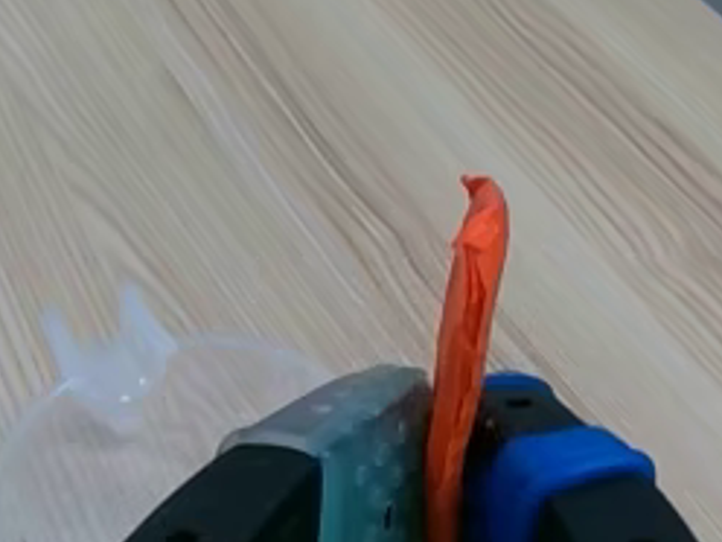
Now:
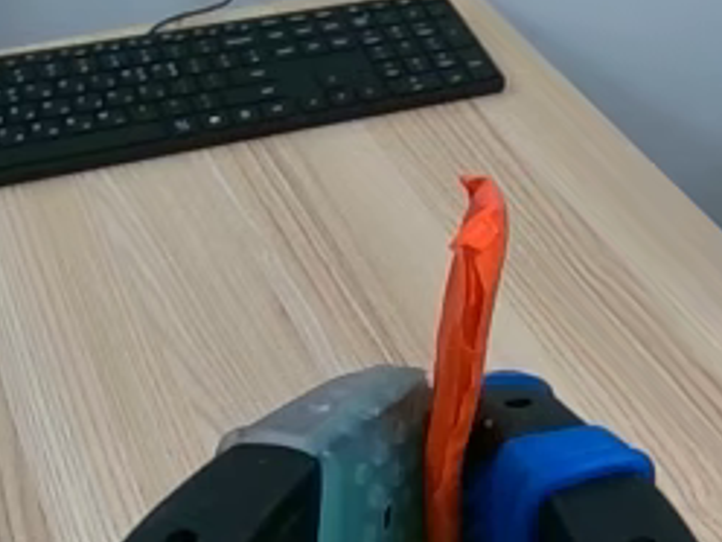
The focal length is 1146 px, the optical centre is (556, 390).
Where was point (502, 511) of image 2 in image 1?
on the gripper
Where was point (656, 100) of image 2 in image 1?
out of view
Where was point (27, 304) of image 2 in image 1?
out of view
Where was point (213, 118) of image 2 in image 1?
out of view
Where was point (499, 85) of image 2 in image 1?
out of view
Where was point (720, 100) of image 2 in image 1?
out of view
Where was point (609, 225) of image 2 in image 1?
out of view
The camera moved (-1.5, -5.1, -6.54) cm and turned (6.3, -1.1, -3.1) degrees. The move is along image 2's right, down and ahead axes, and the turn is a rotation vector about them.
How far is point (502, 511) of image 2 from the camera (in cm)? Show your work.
Same point in image 1: it moves with the camera, so can't triangulate
Estimated depth ≈ 10.8 cm
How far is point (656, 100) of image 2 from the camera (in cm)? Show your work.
Same point in image 1: out of view, so can't triangulate
Estimated depth ≈ 90.7 cm
